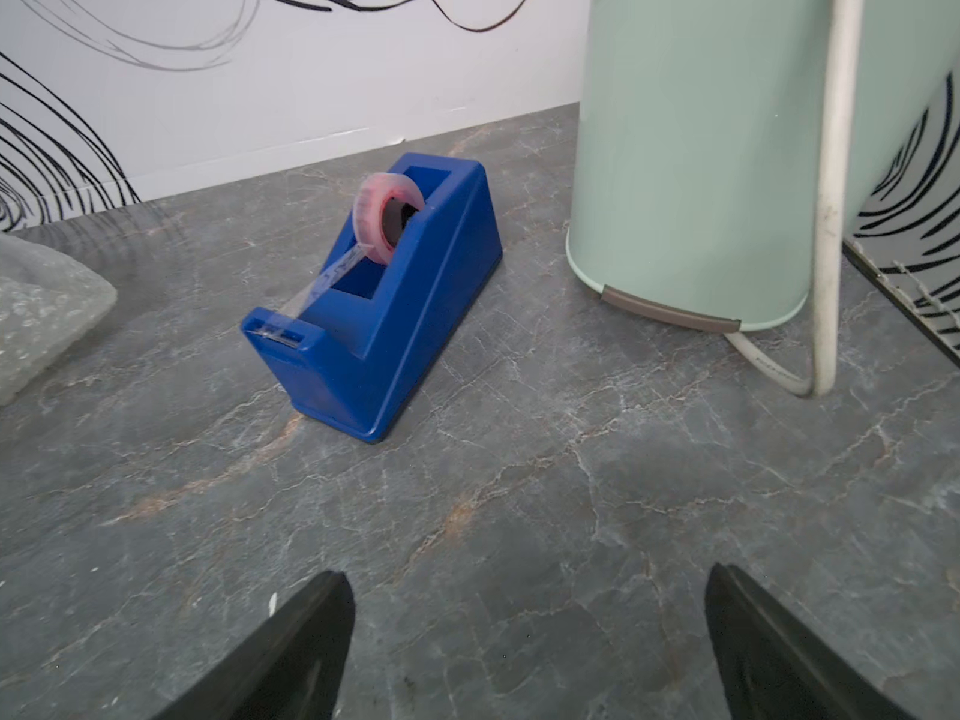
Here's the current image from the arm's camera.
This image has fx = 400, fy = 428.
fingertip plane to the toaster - 11 cm
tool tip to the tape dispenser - 15 cm
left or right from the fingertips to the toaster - Right
